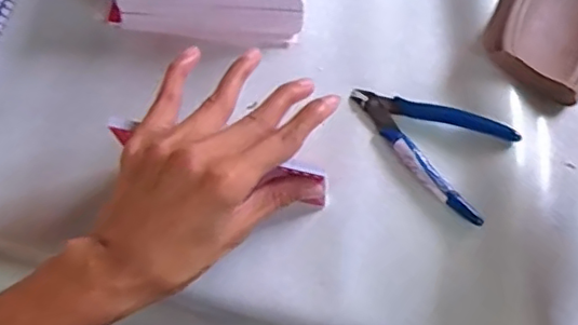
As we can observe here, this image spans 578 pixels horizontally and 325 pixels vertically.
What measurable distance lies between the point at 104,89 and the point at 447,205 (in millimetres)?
260

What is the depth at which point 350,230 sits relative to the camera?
43.1cm

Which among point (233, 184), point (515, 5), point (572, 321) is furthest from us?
point (515, 5)

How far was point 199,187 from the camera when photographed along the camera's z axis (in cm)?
33.4

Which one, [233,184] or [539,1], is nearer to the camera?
[233,184]

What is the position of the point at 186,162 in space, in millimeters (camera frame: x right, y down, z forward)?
(-53, 0, 339)

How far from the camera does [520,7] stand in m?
0.445

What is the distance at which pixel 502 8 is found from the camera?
453 mm

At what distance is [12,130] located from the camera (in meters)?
0.464

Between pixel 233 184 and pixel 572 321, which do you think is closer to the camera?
pixel 233 184

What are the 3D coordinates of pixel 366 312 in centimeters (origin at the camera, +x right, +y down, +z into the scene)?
(5.1, 9.8, 41.6)

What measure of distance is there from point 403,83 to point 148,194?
215 millimetres

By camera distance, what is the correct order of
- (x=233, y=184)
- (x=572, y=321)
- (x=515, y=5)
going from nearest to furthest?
1. (x=233, y=184)
2. (x=572, y=321)
3. (x=515, y=5)

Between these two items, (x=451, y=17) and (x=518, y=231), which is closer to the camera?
(x=518, y=231)

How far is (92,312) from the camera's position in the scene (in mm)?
340

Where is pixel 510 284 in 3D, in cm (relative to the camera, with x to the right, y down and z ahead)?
(14.5, 8.0, 41.0)

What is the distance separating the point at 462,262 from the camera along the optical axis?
417 mm

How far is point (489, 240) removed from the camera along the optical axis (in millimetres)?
418

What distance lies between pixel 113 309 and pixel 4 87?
213 mm

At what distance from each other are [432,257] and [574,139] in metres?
0.137

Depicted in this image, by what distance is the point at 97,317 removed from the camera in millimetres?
343

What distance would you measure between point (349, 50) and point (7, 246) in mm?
282

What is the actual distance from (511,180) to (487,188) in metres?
0.018
